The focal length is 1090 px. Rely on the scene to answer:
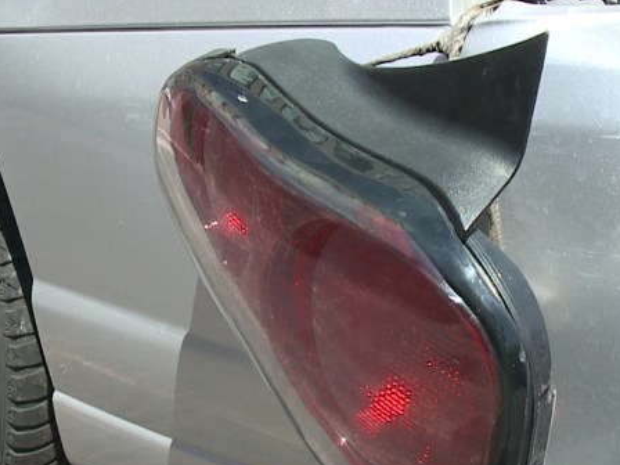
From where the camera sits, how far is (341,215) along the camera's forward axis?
3.01ft

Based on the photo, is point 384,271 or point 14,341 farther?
point 14,341

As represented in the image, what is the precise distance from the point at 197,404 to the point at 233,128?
55cm

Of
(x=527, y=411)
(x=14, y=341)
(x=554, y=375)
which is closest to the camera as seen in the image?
(x=527, y=411)

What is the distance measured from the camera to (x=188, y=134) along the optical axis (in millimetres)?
1048

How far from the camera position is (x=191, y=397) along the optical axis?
1.42m

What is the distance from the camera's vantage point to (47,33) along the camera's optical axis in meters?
1.54

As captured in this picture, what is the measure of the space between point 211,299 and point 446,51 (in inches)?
17.5

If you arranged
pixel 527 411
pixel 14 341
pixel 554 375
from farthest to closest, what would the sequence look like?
pixel 14 341
pixel 554 375
pixel 527 411

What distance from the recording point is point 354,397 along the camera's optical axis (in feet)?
3.32

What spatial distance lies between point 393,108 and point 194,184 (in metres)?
0.21

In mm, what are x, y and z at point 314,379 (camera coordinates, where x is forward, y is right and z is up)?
(1030, 4, -138)

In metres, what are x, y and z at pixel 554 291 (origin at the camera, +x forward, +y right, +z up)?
(1.06, 0.23, -0.06)

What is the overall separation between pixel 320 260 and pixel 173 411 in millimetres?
564

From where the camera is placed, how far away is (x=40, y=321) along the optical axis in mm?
1663

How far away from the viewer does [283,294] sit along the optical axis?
1025mm

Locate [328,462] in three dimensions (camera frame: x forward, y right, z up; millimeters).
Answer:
(1049, 17, -220)

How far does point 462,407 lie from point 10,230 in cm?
101

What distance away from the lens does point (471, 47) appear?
3.58 ft

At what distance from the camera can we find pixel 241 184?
1002mm

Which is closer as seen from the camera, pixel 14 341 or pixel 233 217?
pixel 233 217

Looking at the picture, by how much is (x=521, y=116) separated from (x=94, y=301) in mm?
812

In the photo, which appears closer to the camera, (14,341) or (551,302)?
(551,302)
